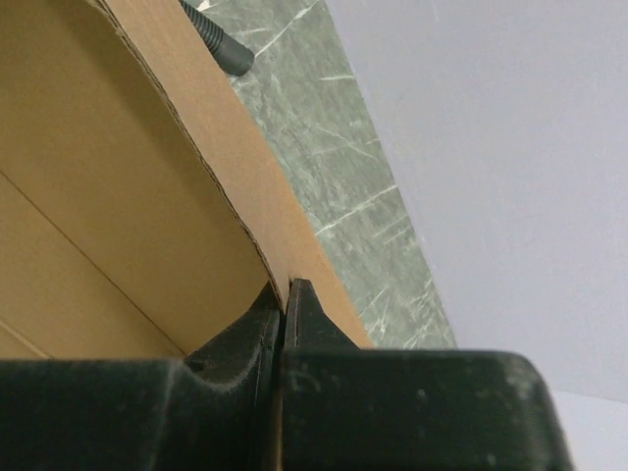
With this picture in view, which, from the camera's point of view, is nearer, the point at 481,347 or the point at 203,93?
the point at 203,93

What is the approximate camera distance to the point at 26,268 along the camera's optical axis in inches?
9.61

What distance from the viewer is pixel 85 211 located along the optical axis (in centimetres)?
24.1

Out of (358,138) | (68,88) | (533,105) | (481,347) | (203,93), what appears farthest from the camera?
(481,347)

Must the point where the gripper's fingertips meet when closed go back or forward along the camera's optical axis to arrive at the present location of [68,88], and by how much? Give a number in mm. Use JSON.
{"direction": "forward", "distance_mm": 38}

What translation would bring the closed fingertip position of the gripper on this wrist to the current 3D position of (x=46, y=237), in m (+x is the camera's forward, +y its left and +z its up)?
(0.104, 0.153, 0.016)

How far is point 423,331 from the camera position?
1.999ft

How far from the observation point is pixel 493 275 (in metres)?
0.579

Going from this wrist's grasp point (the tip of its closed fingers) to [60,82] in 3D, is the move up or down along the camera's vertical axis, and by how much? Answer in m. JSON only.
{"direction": "up", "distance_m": 0.086}

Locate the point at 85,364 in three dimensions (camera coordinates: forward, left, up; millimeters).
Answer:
(33, 18, -10)

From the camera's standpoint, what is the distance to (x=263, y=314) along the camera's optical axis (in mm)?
104

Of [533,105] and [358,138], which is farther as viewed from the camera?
[358,138]

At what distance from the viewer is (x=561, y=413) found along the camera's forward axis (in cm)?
61.5

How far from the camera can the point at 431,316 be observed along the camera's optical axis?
2.062 feet

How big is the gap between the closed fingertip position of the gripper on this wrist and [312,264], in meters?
0.015

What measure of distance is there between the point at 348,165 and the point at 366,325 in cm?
18.7

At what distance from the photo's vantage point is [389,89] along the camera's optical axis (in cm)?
49.4

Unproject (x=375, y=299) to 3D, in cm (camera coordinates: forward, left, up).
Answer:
(51.7, -7.4, -7.8)

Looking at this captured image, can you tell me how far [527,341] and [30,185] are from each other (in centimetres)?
63.0

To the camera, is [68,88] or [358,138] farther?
[358,138]

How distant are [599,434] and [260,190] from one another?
66.2 cm

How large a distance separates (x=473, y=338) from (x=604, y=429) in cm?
19.8

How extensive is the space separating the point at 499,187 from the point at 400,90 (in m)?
0.161

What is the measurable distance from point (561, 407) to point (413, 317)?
0.873 feet

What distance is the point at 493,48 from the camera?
1.353 feet

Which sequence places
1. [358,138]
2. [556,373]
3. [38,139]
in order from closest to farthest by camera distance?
[38,139]
[358,138]
[556,373]

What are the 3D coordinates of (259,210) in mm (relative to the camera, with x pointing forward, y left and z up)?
(120, 15, 7)
